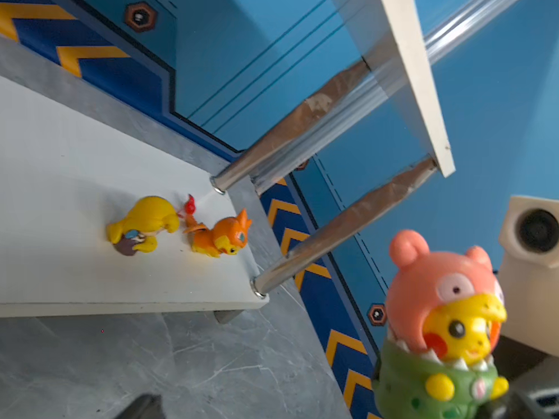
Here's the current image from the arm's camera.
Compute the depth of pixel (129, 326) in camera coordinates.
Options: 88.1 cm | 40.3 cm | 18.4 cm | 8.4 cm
40.3 cm
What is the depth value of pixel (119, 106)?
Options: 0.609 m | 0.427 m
0.609 m
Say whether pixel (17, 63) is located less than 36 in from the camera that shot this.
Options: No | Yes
Yes
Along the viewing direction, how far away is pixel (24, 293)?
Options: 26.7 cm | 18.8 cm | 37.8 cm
26.7 cm
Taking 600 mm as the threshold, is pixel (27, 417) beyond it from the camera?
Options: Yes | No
No
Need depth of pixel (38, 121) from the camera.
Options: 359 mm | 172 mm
359 mm
